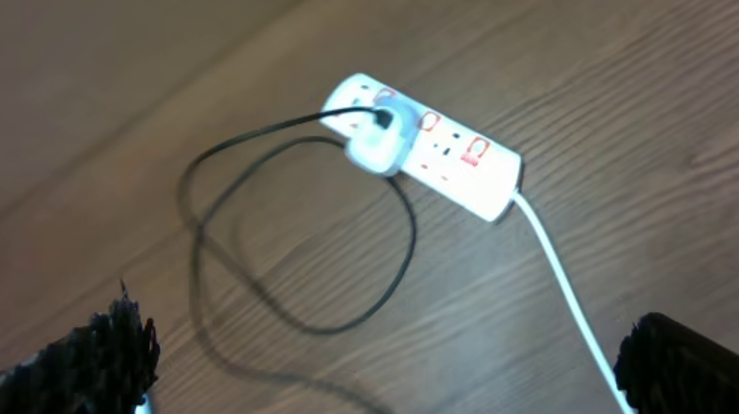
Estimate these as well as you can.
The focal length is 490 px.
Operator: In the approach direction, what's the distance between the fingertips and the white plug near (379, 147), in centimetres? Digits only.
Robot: 33.2
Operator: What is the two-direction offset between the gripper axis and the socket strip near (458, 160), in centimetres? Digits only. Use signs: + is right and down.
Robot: [5.2, 11.6]
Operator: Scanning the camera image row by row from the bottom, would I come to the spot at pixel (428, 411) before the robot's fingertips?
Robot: yes
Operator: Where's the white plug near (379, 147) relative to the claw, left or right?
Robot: left
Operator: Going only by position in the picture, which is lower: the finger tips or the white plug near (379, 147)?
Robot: the finger tips
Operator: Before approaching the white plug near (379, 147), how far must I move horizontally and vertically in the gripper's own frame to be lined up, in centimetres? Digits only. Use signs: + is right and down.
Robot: [-2.1, 10.2]
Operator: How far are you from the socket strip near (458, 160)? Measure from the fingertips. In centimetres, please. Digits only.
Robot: 35.7
